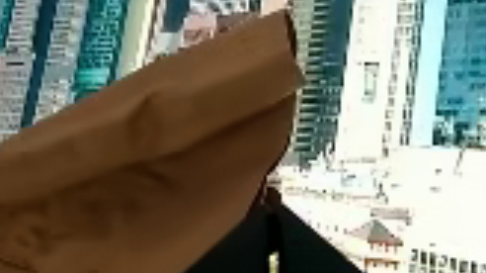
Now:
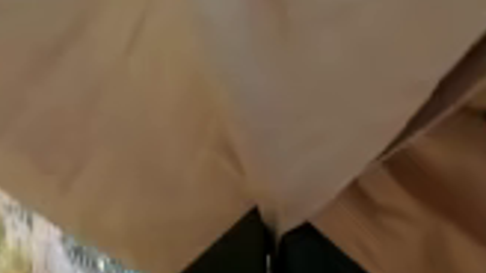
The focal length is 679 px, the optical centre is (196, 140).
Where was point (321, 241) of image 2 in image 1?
on the gripper
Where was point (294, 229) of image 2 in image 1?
on the gripper
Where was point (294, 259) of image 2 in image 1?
on the gripper
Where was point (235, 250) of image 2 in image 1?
on the gripper
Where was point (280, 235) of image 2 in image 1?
on the gripper
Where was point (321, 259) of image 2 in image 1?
on the gripper
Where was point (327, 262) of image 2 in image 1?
on the gripper
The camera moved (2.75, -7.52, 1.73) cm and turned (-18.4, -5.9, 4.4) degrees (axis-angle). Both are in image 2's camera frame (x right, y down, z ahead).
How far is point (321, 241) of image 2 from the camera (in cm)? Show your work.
In image 1: it moves with the camera, so can't triangulate
Depth by eye ≈ 14.0 cm
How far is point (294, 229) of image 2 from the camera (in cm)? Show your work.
In image 1: it moves with the camera, so can't triangulate
Depth by eye ≈ 14.5 cm
